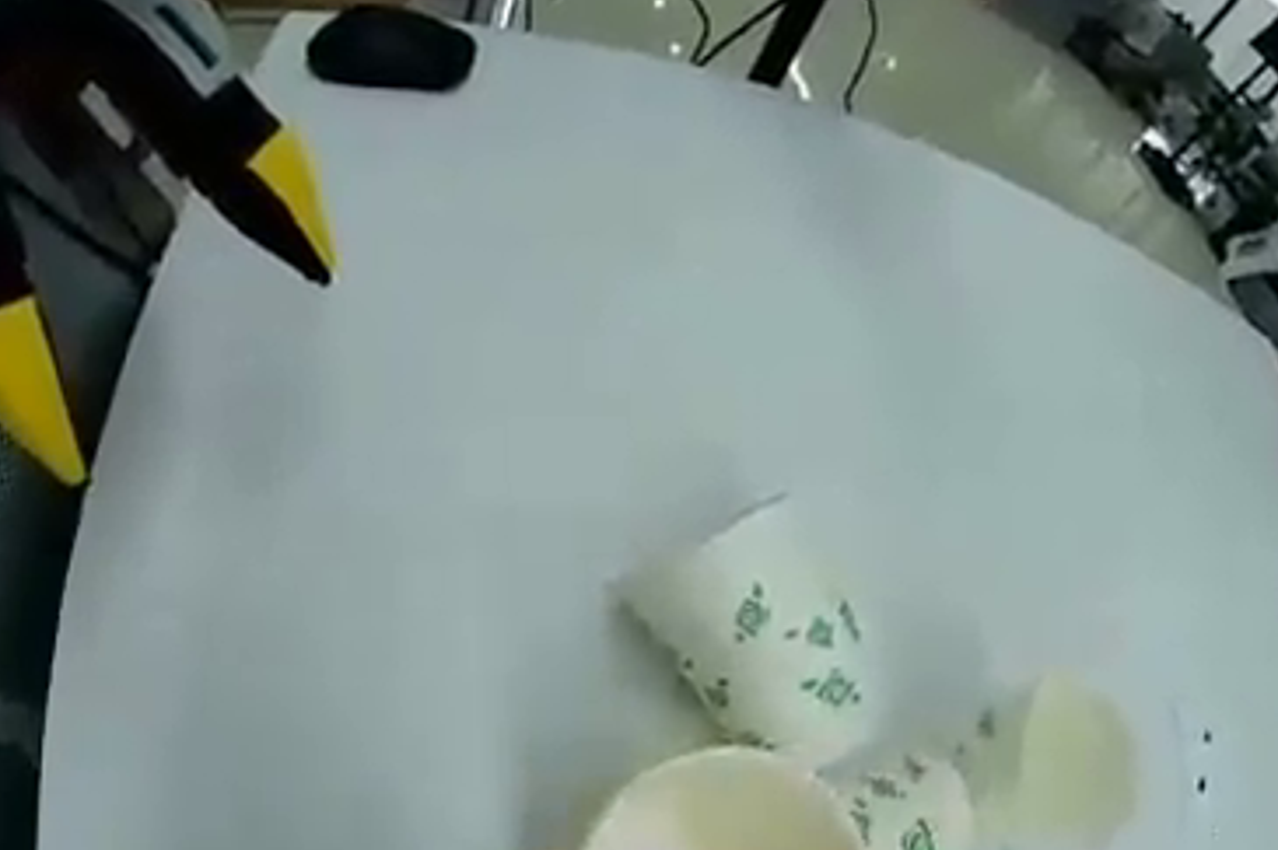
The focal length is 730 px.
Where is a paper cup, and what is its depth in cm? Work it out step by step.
Pixel: (765, 638)
Edge pixels: (697, 694), (845, 594)
Size in the image = √((845 - 697)² + (694 - 594)²) = 179 px
True size ≈ 5.7 cm
Distance = focal length × true size / size in the image = 730 × 5.7 / 179 = 23.2 cm
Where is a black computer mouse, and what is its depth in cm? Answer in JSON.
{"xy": [400, 47], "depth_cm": 34.9}
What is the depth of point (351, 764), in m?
0.225
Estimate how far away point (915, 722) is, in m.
0.283
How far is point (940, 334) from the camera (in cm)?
39.2
